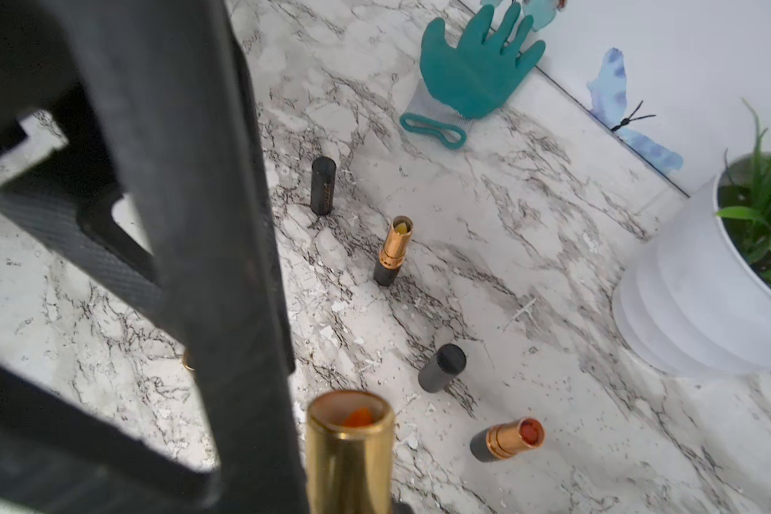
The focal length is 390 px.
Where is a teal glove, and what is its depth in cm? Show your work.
Location: (472, 75)
Endpoints: (424, 35), (506, 101)
Size in the image = √((506 − 424)² + (101 − 35)²) = 105 px
Physical size ≈ 11.5 cm
Distance from the camera = focal length × physical size ÷ size in the image = 390 × 11.5 ÷ 105 = 42.7 cm
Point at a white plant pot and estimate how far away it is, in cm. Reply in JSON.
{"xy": [703, 319], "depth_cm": 24.8}
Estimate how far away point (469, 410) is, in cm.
28.8
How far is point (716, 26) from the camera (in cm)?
35.2
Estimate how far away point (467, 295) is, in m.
0.326
